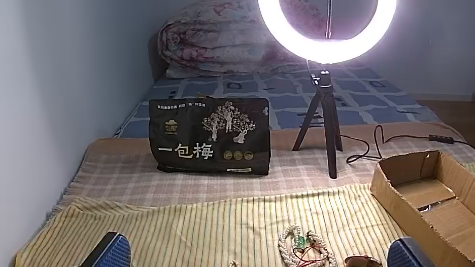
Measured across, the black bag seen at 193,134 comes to 14.2 cm.
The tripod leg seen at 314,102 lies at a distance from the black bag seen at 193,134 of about 24.5 cm.
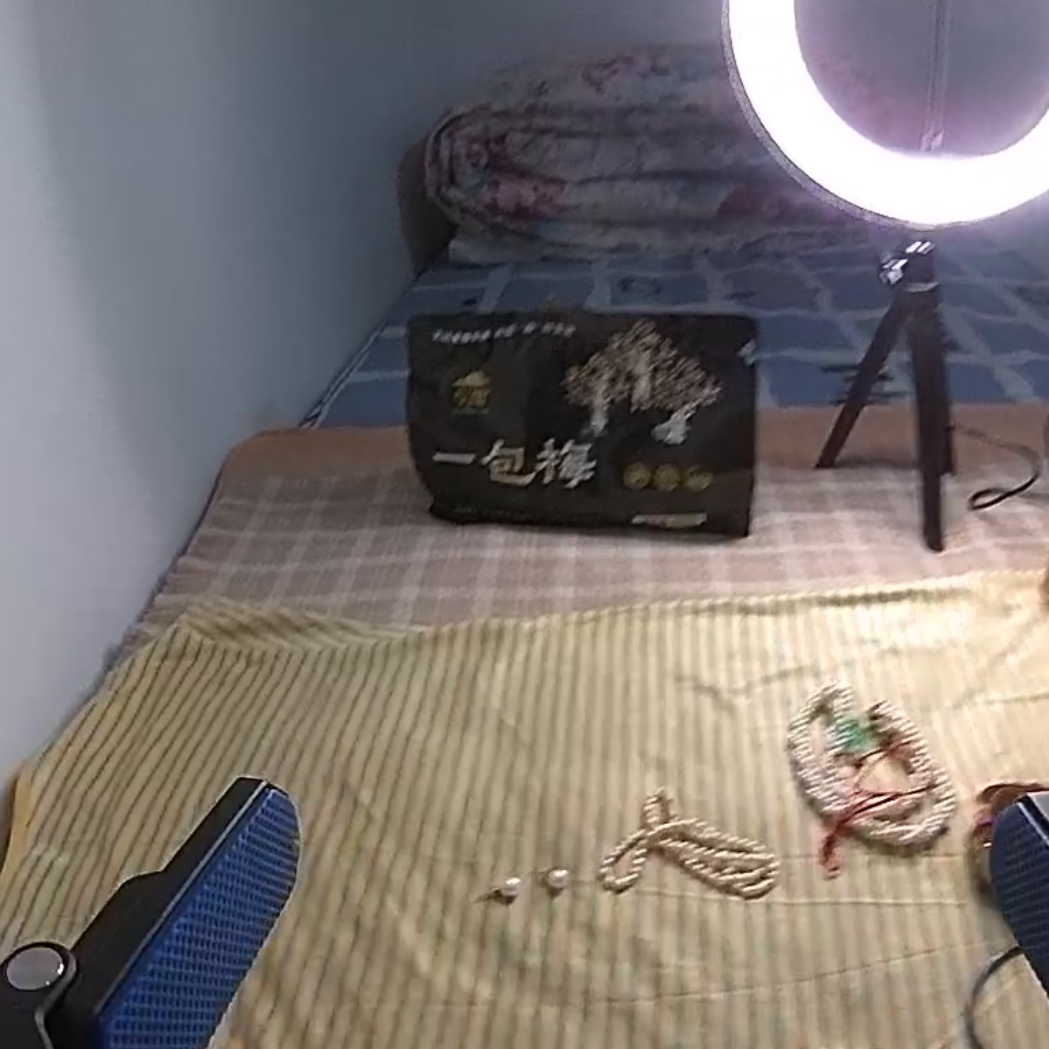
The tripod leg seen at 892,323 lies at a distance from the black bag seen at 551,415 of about 24.0 cm.
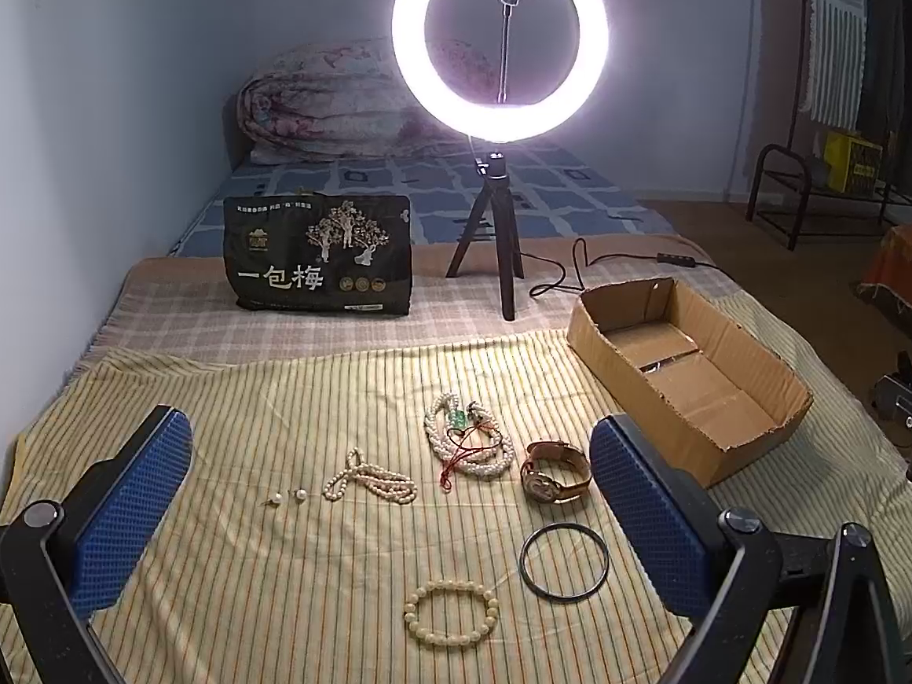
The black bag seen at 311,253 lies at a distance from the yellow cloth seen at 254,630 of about 42.5 cm.
